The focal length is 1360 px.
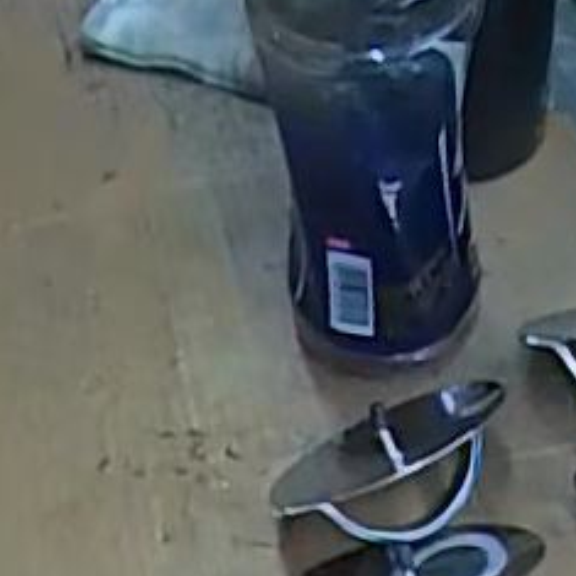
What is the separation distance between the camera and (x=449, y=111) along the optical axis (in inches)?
16.02

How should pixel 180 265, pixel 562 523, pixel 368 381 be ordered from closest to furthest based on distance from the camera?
pixel 562 523 < pixel 368 381 < pixel 180 265

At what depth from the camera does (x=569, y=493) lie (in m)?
0.447

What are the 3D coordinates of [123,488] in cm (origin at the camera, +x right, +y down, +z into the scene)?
(-5.7, 7.0, 47.9)

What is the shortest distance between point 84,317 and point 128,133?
0.353ft

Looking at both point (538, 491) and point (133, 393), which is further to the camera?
point (133, 393)

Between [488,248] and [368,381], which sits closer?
[368,381]

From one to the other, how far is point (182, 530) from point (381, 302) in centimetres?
10.4

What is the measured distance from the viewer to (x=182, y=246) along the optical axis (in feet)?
1.828

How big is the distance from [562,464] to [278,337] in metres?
0.118

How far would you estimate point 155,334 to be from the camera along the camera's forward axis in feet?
1.728

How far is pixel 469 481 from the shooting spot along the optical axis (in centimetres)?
43.1

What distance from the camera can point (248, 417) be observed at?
0.492 m

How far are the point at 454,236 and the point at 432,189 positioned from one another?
2.7 centimetres

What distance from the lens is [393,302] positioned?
468 mm

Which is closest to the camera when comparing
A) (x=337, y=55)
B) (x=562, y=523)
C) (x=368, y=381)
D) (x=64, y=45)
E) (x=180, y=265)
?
(x=337, y=55)

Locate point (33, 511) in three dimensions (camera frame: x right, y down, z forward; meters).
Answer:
(-0.088, 0.077, 0.475)

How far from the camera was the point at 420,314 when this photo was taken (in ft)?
1.544

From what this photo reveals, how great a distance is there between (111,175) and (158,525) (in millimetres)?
185

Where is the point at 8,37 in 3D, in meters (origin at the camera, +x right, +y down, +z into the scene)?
(-0.135, -0.121, 0.683)

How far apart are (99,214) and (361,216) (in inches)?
6.84

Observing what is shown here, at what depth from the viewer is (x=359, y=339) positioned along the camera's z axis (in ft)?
1.585
